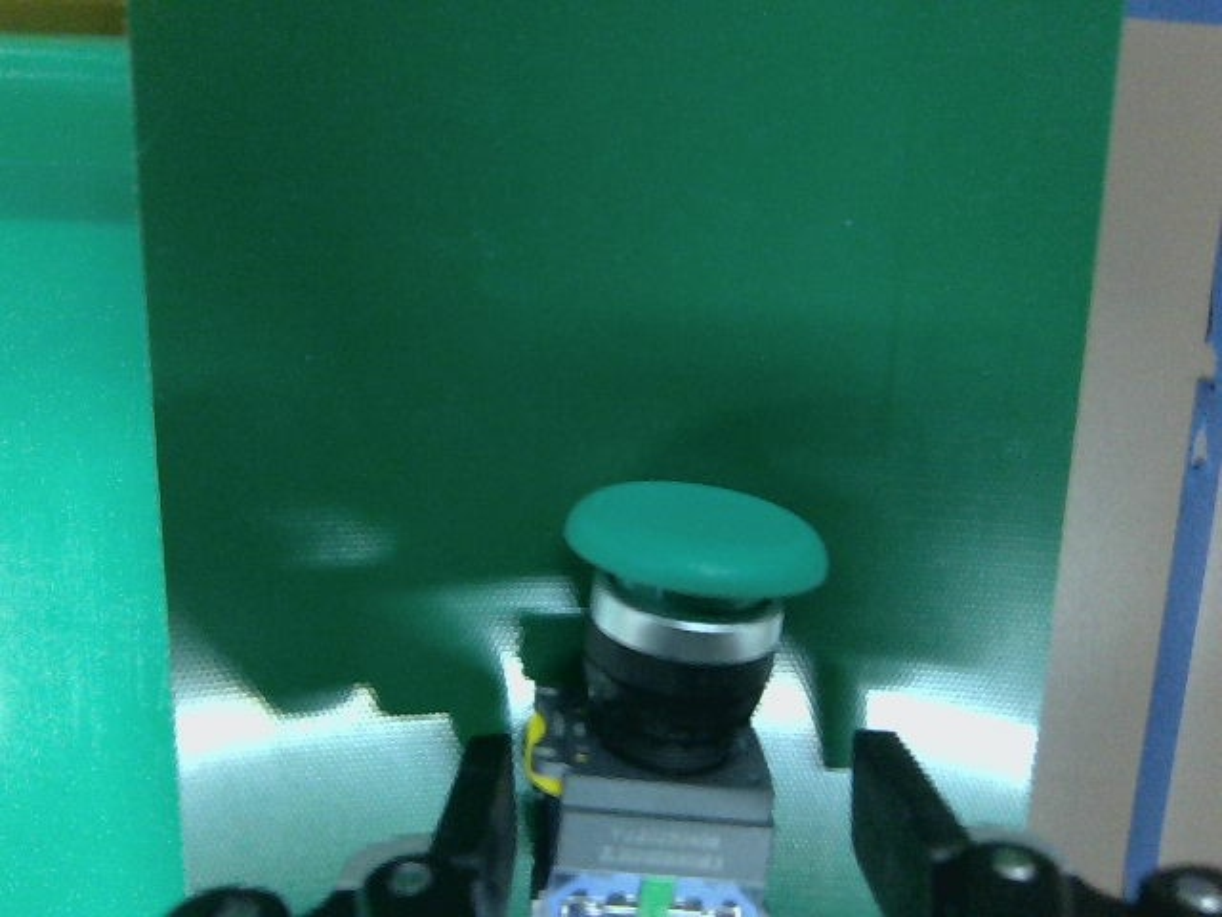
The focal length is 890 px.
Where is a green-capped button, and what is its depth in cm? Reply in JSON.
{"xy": [694, 539], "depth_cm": 13.1}
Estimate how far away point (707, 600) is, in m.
0.130
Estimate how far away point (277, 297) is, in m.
0.136
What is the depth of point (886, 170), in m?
0.138
